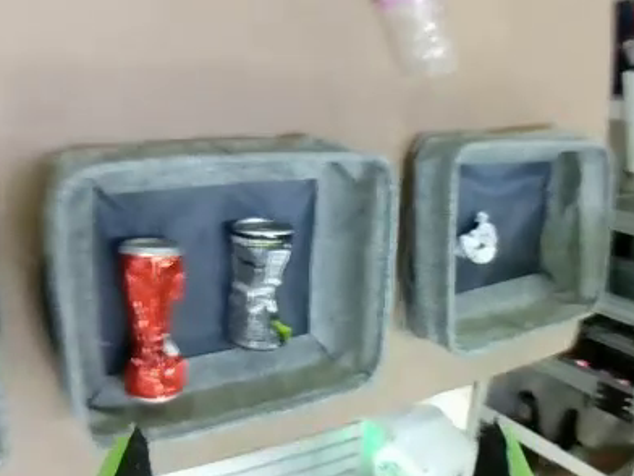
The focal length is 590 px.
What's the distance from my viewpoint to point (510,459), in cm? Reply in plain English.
The camera sees point (510,459) at a depth of 11.8 centimetres.

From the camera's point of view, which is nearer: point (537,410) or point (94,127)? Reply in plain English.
Measured from the camera, the closer of point (537,410) and point (94,127) is point (94,127).

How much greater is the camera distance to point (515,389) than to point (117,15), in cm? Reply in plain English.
The distance from the camera to point (515,389) exceeds that to point (117,15) by 206.5 centimetres.

